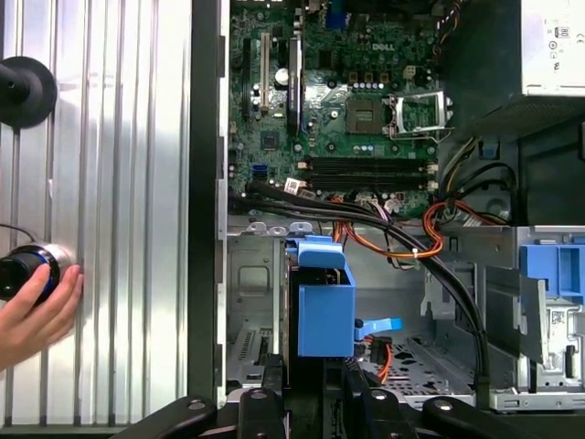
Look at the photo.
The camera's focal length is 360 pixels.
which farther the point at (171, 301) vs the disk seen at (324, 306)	The point at (171, 301)
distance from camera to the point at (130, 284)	42.9 cm
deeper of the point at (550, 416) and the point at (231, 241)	The point at (231, 241)
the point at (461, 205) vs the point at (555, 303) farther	The point at (461, 205)
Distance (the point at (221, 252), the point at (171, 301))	20.0 cm
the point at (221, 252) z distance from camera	26.5 cm
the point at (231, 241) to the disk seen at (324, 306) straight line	31.6 cm
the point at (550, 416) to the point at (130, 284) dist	42.5 cm
